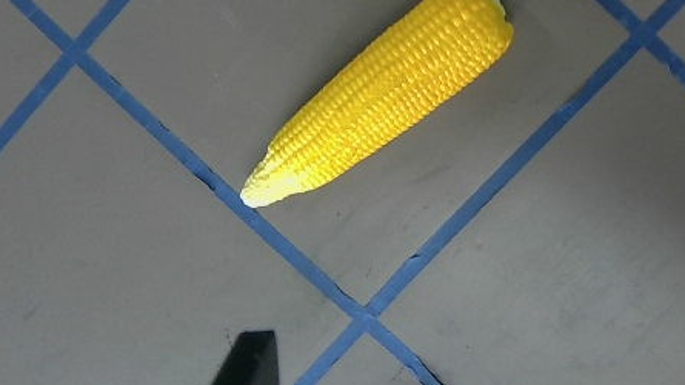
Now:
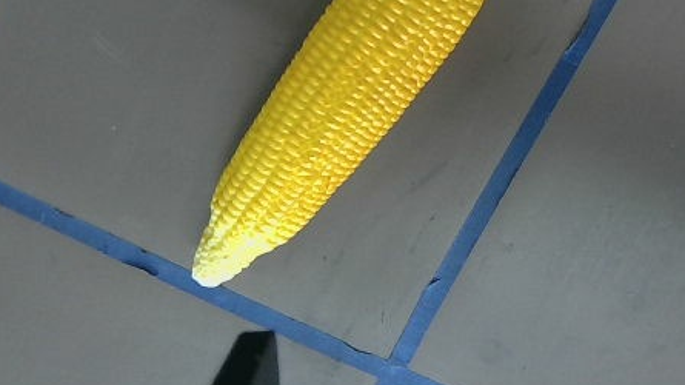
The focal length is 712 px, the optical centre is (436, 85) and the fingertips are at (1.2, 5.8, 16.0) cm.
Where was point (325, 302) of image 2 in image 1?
[329, 248]
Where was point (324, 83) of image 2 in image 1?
[371, 80]
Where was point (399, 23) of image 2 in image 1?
[435, 51]
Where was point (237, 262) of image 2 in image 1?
[275, 194]
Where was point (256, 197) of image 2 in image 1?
[301, 148]
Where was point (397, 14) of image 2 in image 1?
[435, 44]
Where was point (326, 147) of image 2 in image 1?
[360, 126]
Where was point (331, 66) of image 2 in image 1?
[379, 69]
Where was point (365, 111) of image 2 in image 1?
[395, 107]
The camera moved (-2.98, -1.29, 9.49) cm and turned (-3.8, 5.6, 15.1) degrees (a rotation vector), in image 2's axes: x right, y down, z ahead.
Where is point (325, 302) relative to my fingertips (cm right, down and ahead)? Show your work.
Same point in image 1: (329, 248)
Lens distortion: small
With the camera's turn undone = (329, 248) rotated by (3.8, -5.6, -15.1) degrees = (300, 233)
Parallax in y = 233 - 302 = -69 px
Pixels from centre = 233 - 85 = 148 px
Depth = (focal length × move down - pixels from centre × move ahead) / parallax = (712 × (-1.29) - 148 × 9.49) / (-69) = (-918.48 - 1404.52) / (-69) = -2323 / (-69) = 33.7 cm
Right of the camera = (x - centre x) × depth / focal length = (325 - 436) × 33.7 / 712 = -5.3 cm
Down from the camera = (y - centre y) × depth / focal length = (302 - 85) × 33.7 / 712 = 10.3 cm
From the fingertips = (right, down, depth) - fingertips = (-5.3, 10.3, 33.7) - (1.2, 5.8, 16.0) = (-6.5, 4.5, 17.7) cm
Would the fingertips close on that exact spot? no
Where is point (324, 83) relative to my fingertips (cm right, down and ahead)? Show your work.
Same point in image 1: (371, 80)
Lens distortion: small
With the camera's turn undone = (371, 80) rotated by (3.8, -5.6, -15.1) degrees = (295, 59)
Parallax in x = 295 - 324 = -29 px
Pixels from centre = 295 - 436 = -141 px
Depth = (focal length × move right - pixels from centre × move ahead) / parallax = (712 × (-2.98) - (-141) × 9.49) / (-29) = (-2121.76 - (-1338.09)) / (-29) = -783.67 / (-29) = 27.0 cm
Right of the camera = (x - centre x) × depth / focal length = (324 - 436) × 27.0 / 712 = -4.2 cm
Down from the camera = (y - centre y) × depth / focal length = (83 - 85) × 27.0 / 712 = -0.1 cm
From the fingertips = (right, down, depth) - fingertips = (-4.2, -0.1, 27.0) - (1.2, 5.8, 16.0) = (-5.4, -5.9, 11.0) cm
Would the fingertips close on that exact spot? no
